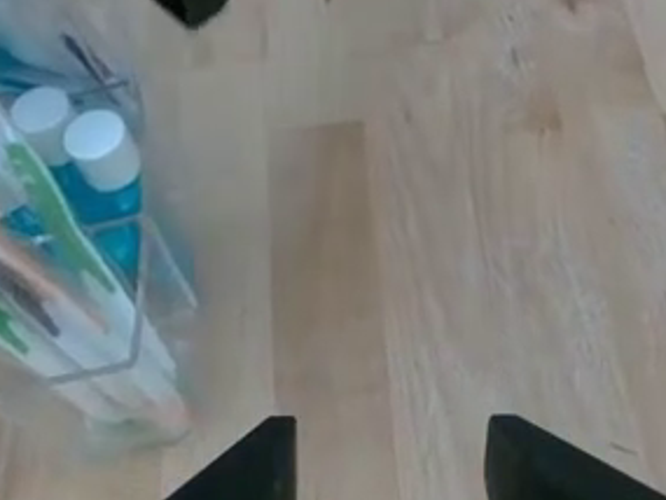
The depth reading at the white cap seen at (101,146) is twenty-six centimetres.
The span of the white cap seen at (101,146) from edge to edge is two centimetres.
